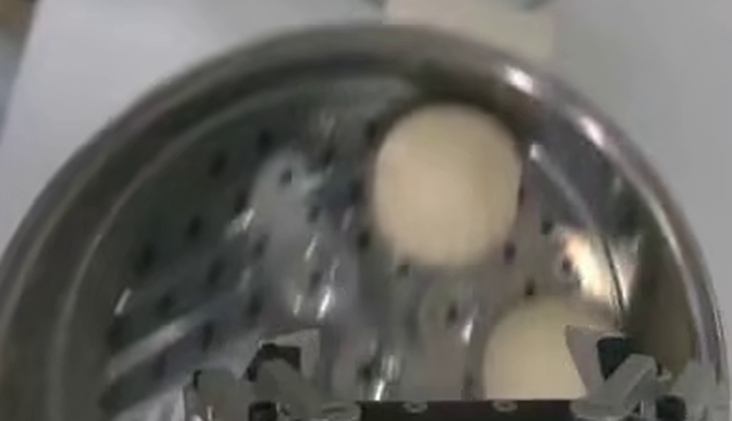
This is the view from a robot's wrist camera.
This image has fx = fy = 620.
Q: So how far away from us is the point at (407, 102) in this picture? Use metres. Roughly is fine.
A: 0.31 m
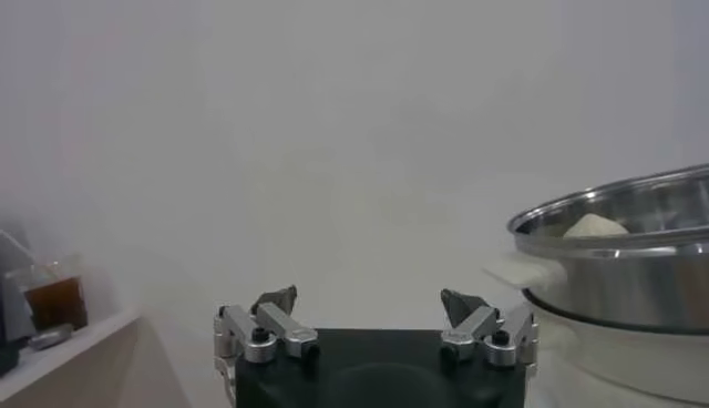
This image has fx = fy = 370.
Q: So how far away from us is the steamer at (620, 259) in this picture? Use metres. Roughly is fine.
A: 0.27 m
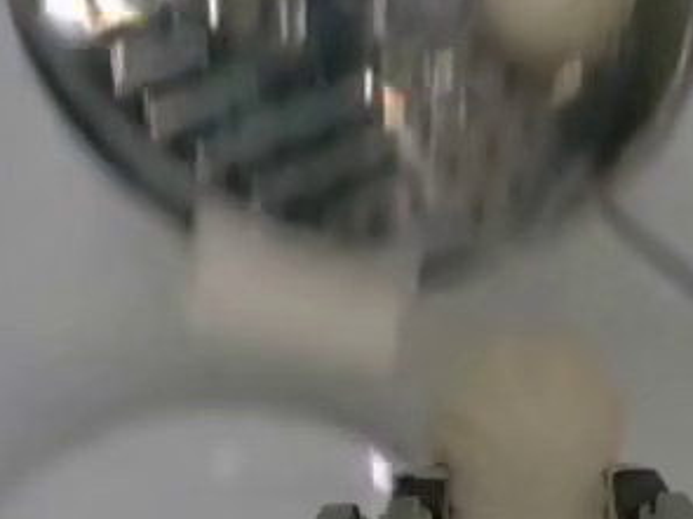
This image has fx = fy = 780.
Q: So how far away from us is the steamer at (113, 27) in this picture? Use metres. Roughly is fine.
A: 0.35 m
